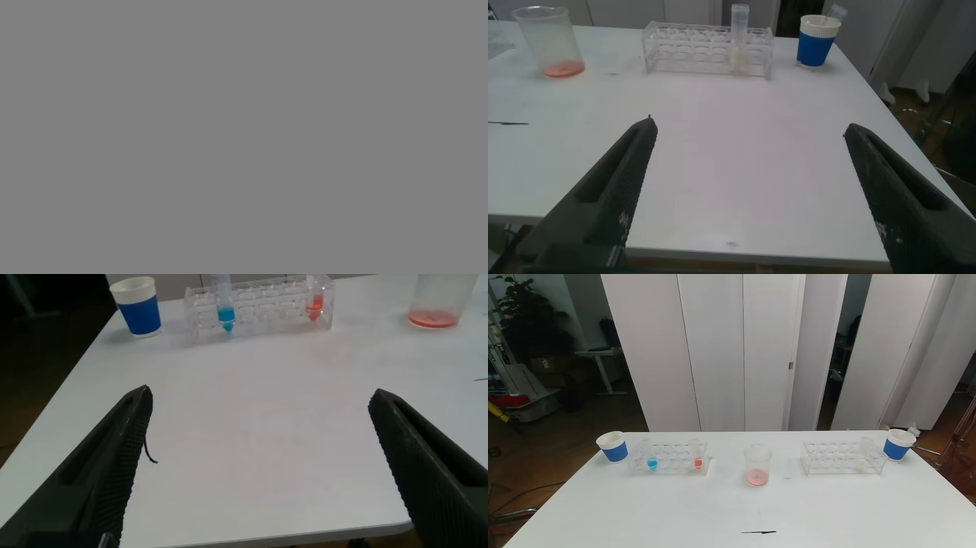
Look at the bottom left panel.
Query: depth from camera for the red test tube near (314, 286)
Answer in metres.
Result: 0.444 m
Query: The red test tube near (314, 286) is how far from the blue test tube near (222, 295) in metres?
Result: 0.144 m
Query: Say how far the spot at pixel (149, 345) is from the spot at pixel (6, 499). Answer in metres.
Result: 0.308 m
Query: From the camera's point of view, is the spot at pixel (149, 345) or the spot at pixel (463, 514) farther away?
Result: the spot at pixel (149, 345)
